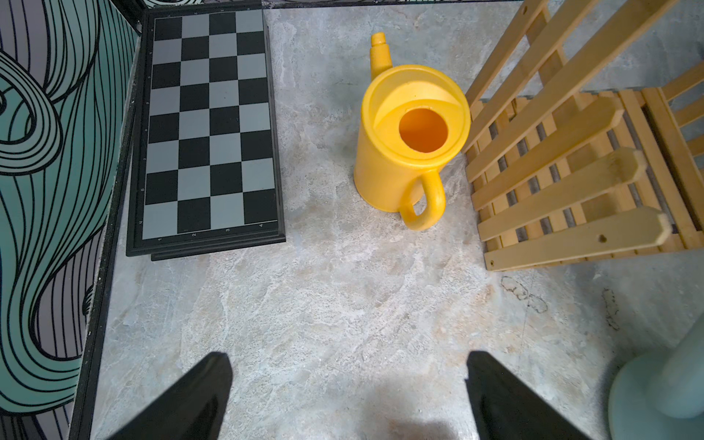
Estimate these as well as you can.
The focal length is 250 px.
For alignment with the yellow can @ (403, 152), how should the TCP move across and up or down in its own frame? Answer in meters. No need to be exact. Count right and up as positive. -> 0.05, 0.05
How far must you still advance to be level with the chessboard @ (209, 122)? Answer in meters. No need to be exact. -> 0.25
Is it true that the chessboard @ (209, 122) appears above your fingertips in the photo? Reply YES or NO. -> YES
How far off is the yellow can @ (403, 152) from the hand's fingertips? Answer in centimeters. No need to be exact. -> 16
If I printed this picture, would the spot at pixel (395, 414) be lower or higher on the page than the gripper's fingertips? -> lower
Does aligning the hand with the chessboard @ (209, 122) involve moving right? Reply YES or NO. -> NO
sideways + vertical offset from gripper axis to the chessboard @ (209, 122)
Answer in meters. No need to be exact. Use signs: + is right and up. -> -0.17, 0.06
